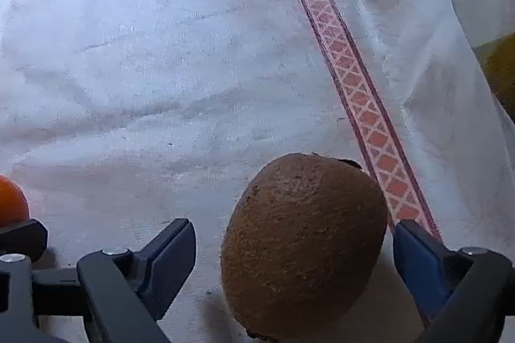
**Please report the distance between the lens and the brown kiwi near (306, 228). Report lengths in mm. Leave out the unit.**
132

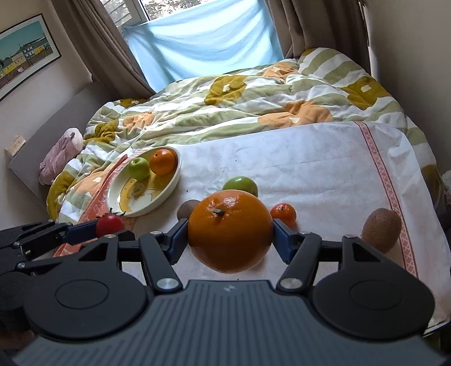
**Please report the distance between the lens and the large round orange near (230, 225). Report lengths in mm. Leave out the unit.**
115

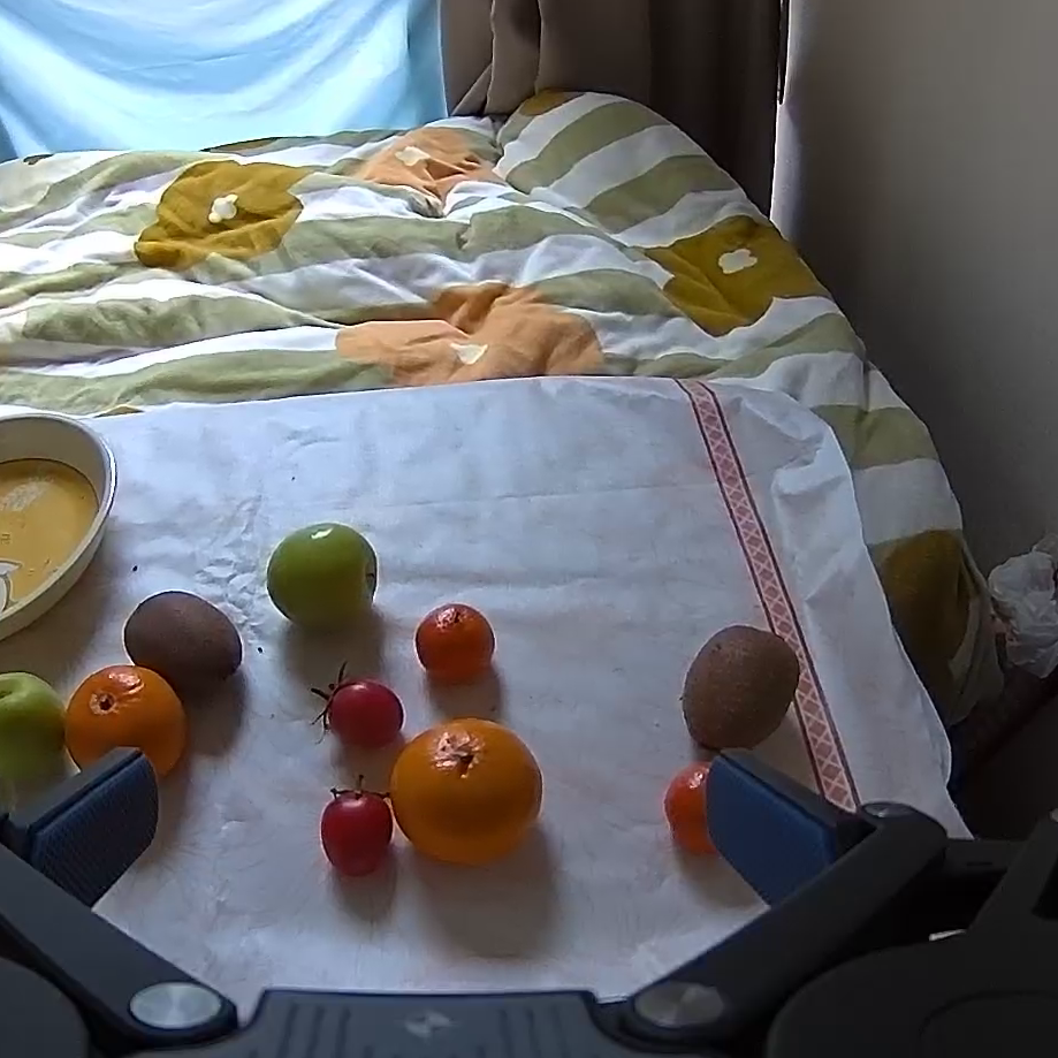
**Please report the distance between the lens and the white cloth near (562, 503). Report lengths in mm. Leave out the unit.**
496

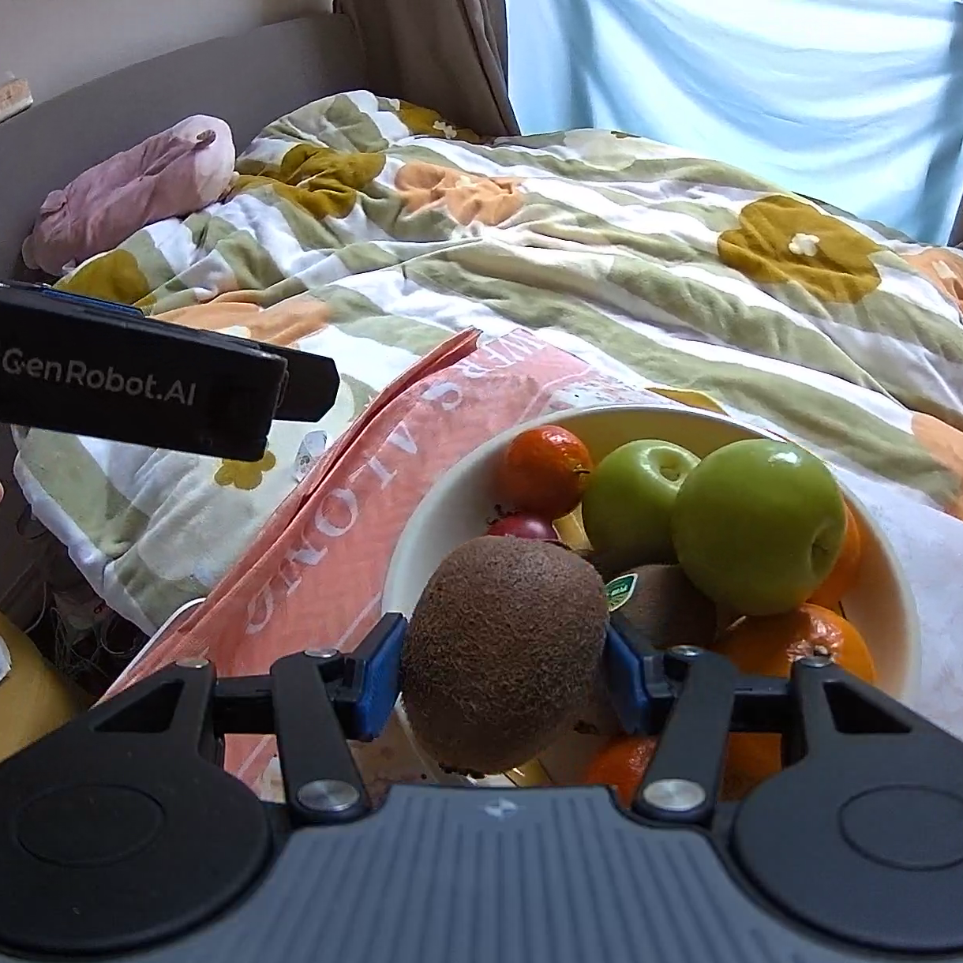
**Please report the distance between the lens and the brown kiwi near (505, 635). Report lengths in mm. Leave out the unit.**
113

